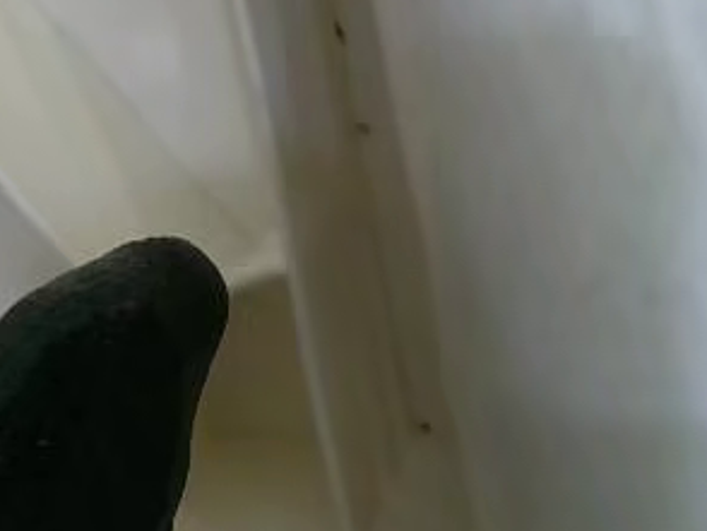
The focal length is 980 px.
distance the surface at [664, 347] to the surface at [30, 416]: 1.8in.
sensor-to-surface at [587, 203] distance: 2.7in.
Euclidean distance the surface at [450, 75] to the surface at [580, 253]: 0.7in.
